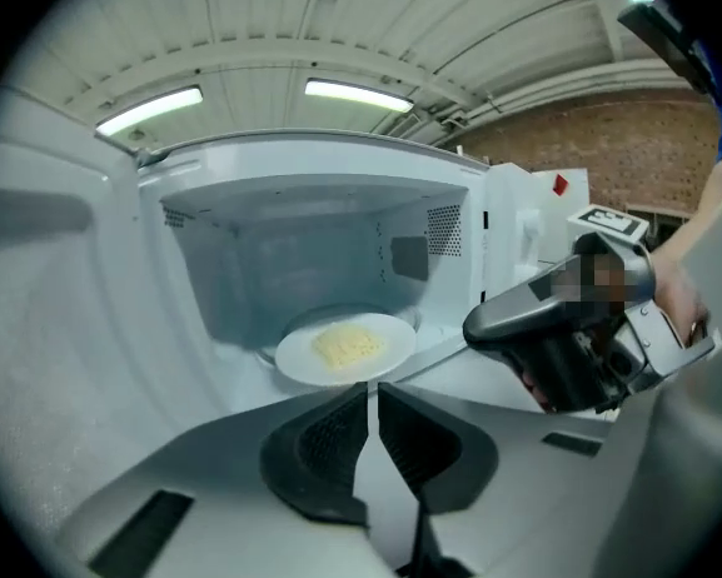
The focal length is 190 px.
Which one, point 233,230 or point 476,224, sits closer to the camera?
point 476,224

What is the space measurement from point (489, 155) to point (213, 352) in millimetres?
3243

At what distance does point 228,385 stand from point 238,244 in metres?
0.26

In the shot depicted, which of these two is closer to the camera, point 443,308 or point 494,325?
point 494,325

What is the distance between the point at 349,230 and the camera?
1.317 feet

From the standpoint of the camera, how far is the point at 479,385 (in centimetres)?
18.6

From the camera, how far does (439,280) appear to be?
10.31 inches

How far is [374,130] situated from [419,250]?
3.66 metres

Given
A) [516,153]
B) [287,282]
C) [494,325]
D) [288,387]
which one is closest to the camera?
[494,325]

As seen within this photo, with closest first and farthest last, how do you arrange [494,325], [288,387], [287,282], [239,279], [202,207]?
[494,325] → [202,207] → [288,387] → [239,279] → [287,282]

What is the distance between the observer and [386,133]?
2.78 m

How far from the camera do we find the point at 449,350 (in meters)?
0.22

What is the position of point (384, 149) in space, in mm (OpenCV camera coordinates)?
(18, -112, 132)

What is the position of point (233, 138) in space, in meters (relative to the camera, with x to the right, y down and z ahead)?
(-0.085, -0.099, 0.093)

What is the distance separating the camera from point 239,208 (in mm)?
174

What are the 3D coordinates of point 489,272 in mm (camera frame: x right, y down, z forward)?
(167, -23, 215)

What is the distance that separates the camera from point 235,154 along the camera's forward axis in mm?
96

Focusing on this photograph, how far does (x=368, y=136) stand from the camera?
12.5 centimetres

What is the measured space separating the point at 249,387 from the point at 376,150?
0.24 m

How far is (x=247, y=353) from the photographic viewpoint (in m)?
0.22

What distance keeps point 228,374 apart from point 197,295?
0.265 feet

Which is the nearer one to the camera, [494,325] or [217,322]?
[494,325]

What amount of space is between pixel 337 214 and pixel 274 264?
163 mm
